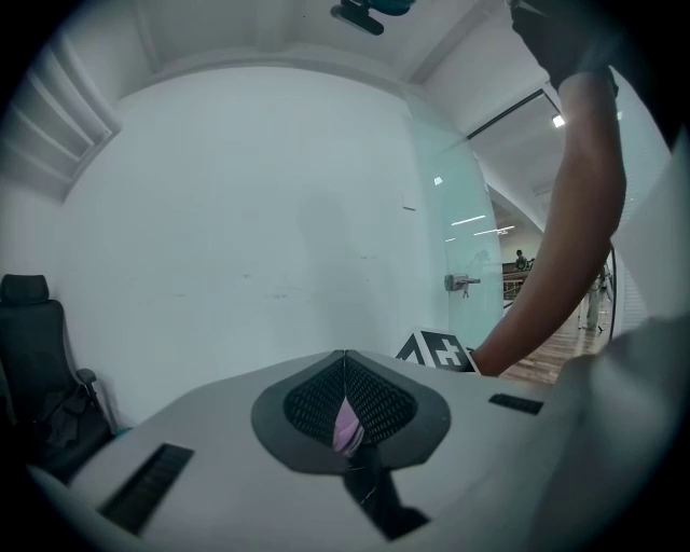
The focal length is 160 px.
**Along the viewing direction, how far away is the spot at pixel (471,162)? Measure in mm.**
The spot at pixel (471,162) sits about 1081 mm away.

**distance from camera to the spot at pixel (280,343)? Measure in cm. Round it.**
I'd say 59 cm.

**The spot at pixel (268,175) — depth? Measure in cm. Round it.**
The depth is 60 cm.

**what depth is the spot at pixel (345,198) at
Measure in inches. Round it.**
The depth is 28 in.

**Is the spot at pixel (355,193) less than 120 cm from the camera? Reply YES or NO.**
YES.

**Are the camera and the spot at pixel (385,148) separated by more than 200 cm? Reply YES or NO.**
NO.

